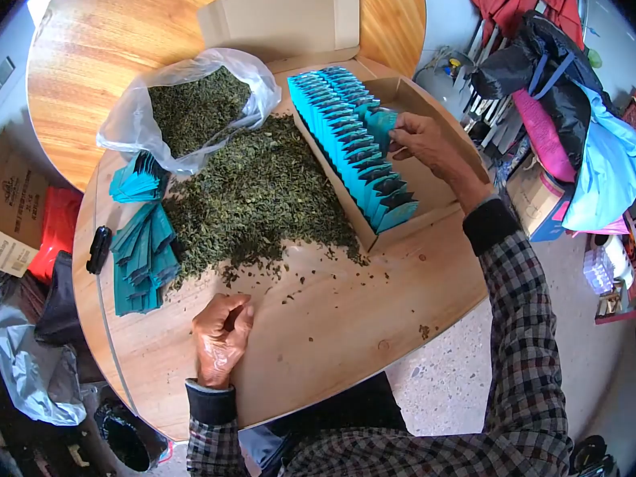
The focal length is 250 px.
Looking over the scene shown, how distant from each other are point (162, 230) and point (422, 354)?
1.130m

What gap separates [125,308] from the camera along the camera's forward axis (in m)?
0.332

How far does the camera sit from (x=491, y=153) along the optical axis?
1.323 metres

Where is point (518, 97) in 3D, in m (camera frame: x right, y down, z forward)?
(0.725, -0.525, 0.563)

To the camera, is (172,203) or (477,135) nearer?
(172,203)

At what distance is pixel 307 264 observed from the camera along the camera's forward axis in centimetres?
40.6

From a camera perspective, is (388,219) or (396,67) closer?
(388,219)

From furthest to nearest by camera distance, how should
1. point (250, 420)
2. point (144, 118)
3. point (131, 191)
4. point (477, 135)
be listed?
point (477, 135) → point (131, 191) → point (144, 118) → point (250, 420)

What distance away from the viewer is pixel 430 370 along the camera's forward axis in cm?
99.3

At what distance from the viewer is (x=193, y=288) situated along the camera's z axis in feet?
1.287

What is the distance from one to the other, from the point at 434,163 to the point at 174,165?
432 millimetres

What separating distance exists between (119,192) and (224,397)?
0.438 m

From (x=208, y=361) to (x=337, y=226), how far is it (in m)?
0.293

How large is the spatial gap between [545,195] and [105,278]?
1.418m

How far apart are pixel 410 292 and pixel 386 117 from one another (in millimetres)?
292

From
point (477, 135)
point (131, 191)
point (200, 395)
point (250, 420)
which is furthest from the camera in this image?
point (477, 135)

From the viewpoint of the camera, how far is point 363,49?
26.24 inches

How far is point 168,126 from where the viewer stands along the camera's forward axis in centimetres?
45.0

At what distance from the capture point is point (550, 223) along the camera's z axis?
700 mm

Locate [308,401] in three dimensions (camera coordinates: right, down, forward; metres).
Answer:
(-0.016, 0.258, 0.331)

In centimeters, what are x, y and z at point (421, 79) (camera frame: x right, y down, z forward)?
(53.0, -82.8, 100.9)

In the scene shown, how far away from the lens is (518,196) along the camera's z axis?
864mm
